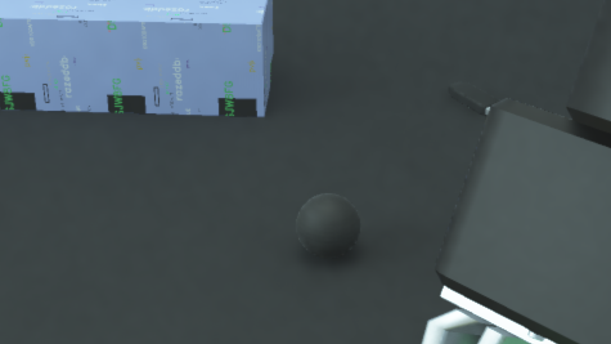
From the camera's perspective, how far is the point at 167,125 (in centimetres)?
79.5

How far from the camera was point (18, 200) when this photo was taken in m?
0.719

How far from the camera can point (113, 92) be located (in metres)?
0.801

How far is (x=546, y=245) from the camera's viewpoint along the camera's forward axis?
34.9 cm

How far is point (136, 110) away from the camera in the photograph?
0.807 metres

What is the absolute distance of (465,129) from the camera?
79.0cm
